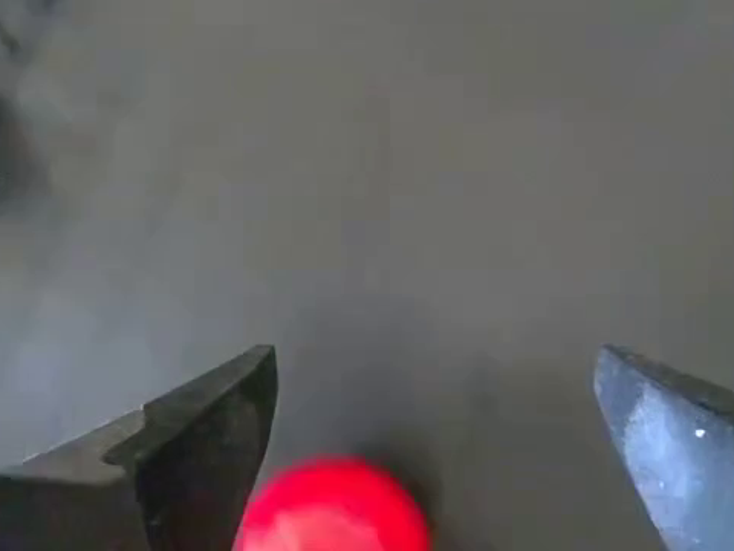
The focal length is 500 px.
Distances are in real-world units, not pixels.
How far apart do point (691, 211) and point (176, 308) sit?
224 millimetres

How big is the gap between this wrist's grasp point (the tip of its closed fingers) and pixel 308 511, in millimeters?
87

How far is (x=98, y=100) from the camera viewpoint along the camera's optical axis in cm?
24.1

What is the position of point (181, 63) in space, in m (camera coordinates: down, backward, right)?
(-0.100, -0.238, -0.087)

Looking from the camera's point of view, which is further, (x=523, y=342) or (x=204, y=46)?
(x=204, y=46)

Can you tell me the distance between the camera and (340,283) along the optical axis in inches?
8.42

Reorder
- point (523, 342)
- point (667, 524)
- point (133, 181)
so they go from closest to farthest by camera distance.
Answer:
1. point (667, 524)
2. point (523, 342)
3. point (133, 181)

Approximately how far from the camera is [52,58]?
9.76 inches

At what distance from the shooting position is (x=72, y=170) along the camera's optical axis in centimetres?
23.8

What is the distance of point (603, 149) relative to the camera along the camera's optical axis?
20.7 centimetres

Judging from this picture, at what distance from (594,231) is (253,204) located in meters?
0.148

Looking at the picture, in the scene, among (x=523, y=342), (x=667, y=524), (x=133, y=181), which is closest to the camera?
(x=667, y=524)

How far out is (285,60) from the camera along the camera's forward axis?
0.759 ft

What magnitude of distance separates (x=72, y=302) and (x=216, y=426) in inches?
7.35

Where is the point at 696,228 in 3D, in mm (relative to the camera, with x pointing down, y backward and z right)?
(-19, -197, 137)

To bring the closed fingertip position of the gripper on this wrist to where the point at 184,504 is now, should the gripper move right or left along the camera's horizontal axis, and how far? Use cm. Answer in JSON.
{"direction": "left", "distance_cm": 4.2}

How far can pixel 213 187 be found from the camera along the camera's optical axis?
0.746 feet

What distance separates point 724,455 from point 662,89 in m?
0.192

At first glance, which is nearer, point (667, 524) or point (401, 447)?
point (667, 524)

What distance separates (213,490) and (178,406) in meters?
0.015

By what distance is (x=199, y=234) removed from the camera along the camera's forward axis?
22.6 cm

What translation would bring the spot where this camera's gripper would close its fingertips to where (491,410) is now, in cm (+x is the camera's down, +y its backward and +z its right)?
(3.5, -9.0, 3.5)

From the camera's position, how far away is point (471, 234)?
209mm

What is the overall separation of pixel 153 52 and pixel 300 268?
12.8 centimetres

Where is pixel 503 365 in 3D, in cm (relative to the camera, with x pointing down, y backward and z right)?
(3.7, -20.0, 5.6)

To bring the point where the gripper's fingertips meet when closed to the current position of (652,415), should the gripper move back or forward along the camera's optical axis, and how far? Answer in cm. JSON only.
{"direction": "back", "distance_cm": 2.5}
